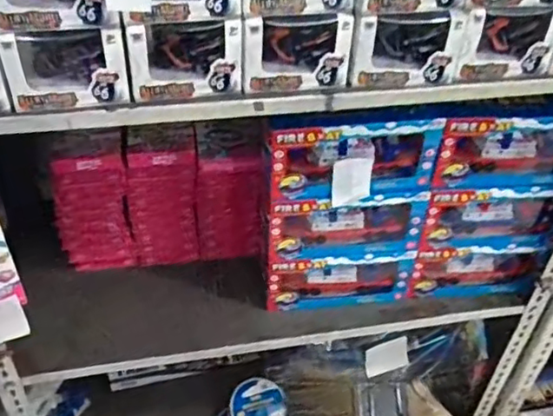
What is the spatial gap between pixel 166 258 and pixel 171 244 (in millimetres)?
32

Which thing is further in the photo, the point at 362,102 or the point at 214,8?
the point at 362,102

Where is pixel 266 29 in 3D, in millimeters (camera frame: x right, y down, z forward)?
(-11, -198, 673)

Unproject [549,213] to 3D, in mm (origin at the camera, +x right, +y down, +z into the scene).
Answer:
(445, 8, 997)

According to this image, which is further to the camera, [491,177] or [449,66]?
[491,177]

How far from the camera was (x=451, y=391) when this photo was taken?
1.447 m

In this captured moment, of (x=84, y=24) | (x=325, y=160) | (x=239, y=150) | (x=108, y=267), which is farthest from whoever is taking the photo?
(x=108, y=267)

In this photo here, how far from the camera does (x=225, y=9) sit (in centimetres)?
62.1

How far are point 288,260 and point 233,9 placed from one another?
443mm

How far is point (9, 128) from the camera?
2.131 ft

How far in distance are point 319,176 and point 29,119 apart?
396 millimetres

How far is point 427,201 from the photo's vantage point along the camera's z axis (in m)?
0.914

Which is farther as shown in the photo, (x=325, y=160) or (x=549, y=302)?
(x=549, y=302)

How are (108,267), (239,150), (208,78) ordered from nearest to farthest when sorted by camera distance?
(208,78) < (239,150) < (108,267)

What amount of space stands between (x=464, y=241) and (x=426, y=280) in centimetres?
9.9

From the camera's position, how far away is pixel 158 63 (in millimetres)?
667

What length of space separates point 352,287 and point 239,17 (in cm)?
53.7

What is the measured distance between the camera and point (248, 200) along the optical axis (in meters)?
1.073

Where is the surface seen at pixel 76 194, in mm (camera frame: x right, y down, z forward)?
(-341, -24, 1036)

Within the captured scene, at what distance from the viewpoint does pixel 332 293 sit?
3.352 feet

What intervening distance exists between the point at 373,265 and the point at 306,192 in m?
0.210

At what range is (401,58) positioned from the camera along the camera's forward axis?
2.296 feet

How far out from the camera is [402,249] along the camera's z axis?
97.1cm
